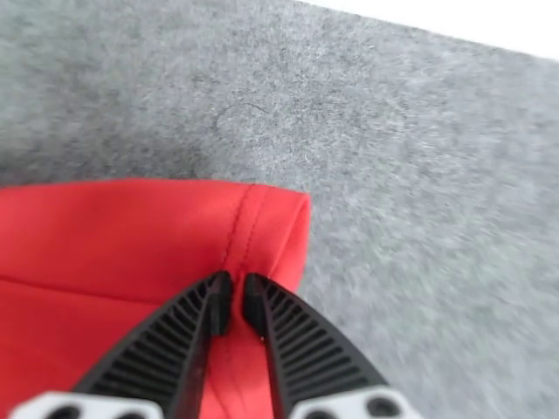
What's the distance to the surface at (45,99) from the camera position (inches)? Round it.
9 inches.
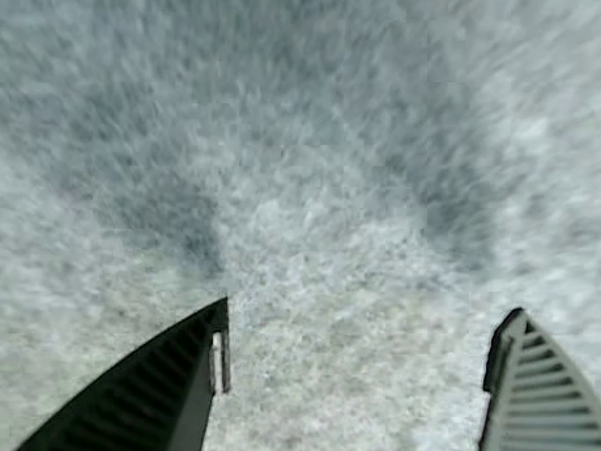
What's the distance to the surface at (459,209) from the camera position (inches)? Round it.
5 inches.
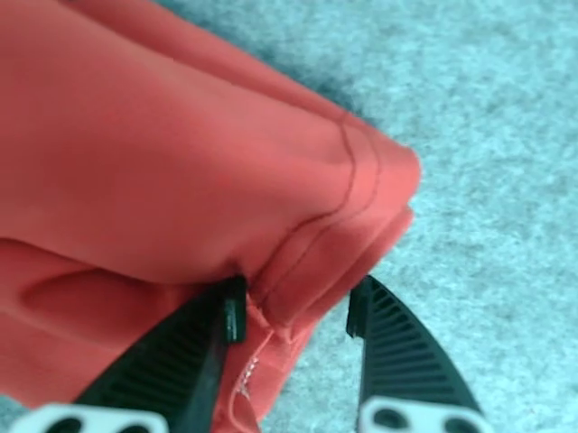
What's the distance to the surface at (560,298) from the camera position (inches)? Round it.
5 inches.
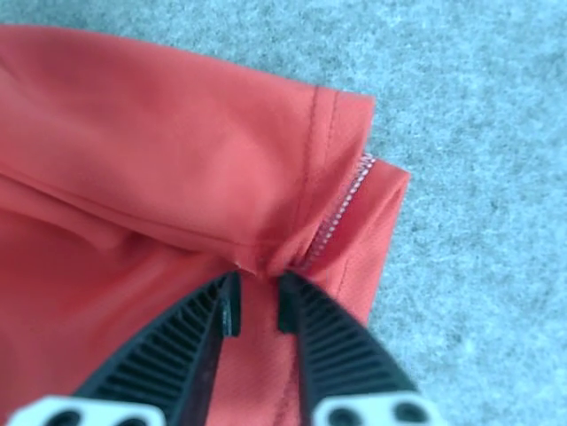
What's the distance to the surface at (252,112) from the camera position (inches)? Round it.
5 inches.
